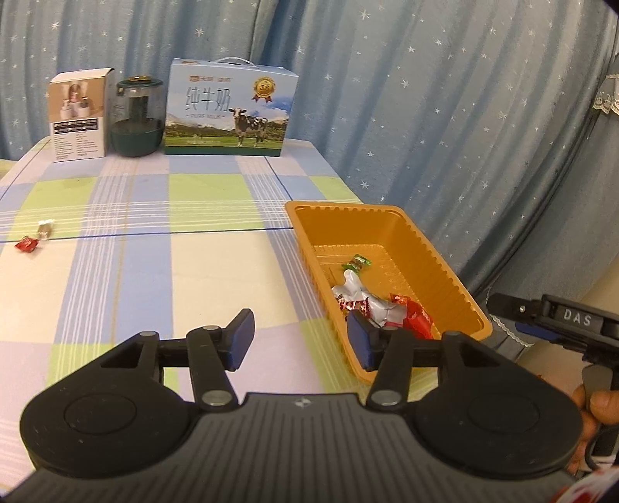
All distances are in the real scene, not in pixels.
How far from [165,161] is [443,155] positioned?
908 millimetres

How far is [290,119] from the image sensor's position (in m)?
0.789

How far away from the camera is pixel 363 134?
33.48 inches

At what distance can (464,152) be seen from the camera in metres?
0.914

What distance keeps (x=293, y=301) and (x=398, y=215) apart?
0.240 metres

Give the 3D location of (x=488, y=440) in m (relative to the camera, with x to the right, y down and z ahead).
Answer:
(0.038, 0.040, 0.039)

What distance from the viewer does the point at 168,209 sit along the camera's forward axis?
42.9 cm

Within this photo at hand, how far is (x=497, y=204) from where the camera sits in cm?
92.0

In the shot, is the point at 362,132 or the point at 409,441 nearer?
the point at 409,441

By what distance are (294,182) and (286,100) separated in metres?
0.190

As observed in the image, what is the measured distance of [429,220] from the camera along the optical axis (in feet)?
3.645

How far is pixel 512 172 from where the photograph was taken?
842mm

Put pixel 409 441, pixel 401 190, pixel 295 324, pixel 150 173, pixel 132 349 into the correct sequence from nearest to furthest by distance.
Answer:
pixel 409 441 → pixel 132 349 → pixel 295 324 → pixel 150 173 → pixel 401 190

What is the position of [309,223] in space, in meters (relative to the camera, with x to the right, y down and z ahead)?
(0.011, -0.031, 0.424)

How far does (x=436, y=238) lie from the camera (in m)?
1.122

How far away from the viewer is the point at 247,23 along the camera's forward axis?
1.831 ft

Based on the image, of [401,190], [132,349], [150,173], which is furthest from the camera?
[401,190]

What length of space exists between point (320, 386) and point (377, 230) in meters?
0.288

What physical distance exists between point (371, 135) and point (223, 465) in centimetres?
92.4

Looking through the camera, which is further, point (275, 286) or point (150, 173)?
point (150, 173)

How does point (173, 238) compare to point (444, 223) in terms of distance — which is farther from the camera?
point (444, 223)

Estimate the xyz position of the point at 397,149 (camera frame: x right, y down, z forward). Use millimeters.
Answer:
(309, -306, 866)

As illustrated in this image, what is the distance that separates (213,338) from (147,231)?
1.147 feet
